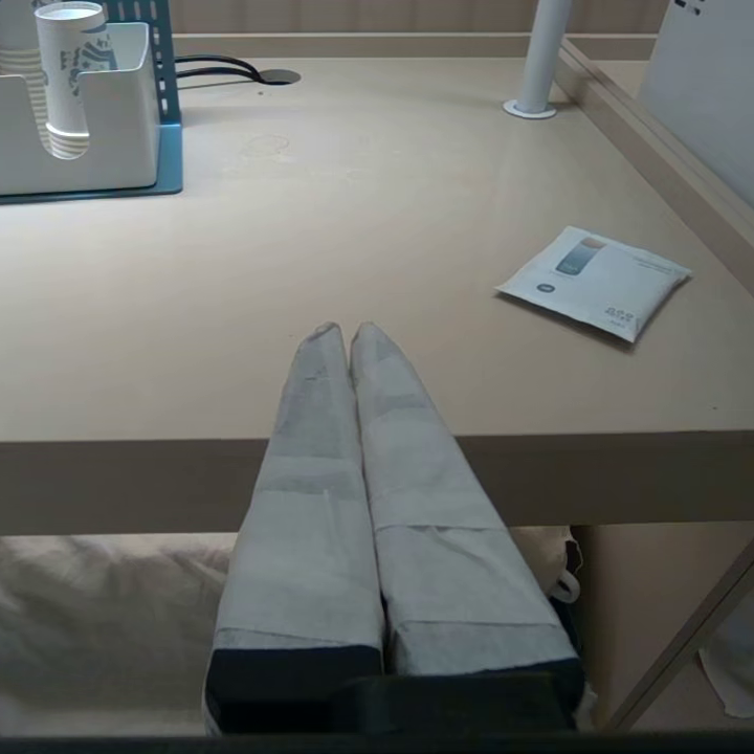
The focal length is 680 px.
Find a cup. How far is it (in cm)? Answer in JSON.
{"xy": [71, 32], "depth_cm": 52.0}
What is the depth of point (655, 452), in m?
0.397
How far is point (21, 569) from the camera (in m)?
0.702
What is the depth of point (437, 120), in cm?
72.4
